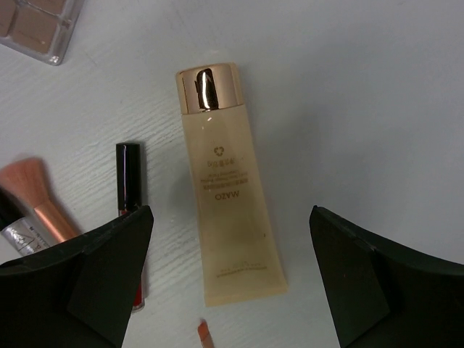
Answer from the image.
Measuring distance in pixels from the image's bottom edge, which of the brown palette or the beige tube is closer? the beige tube
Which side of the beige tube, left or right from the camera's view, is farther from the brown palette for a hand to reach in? right
